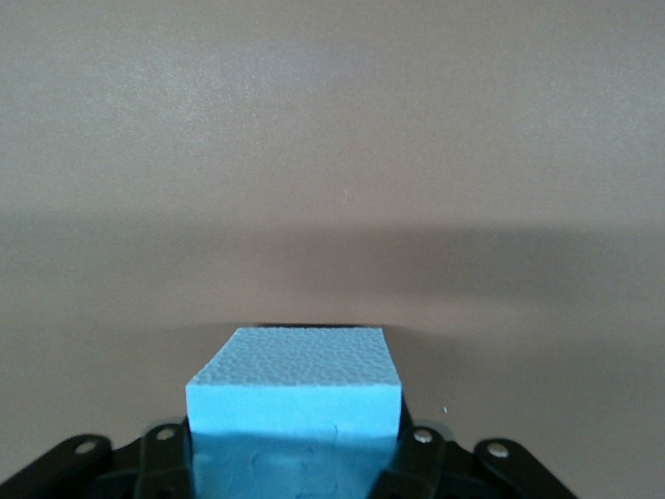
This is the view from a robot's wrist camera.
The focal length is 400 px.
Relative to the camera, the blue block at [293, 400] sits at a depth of 110 mm.
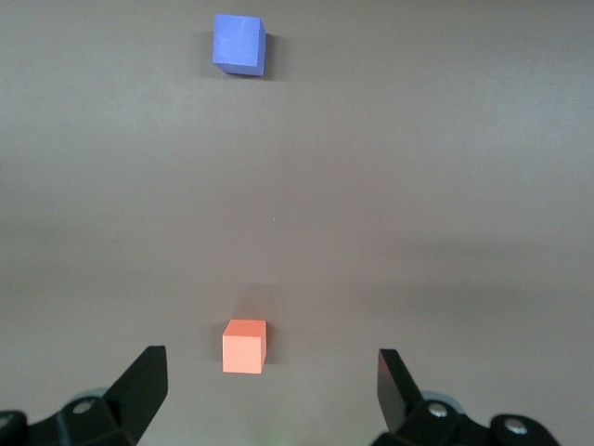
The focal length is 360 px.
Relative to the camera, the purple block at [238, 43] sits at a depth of 465 mm.
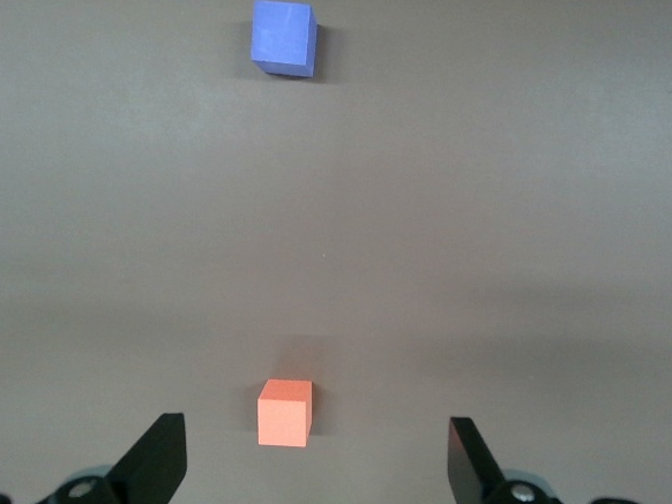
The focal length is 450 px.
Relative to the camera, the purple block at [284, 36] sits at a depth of 472 mm.
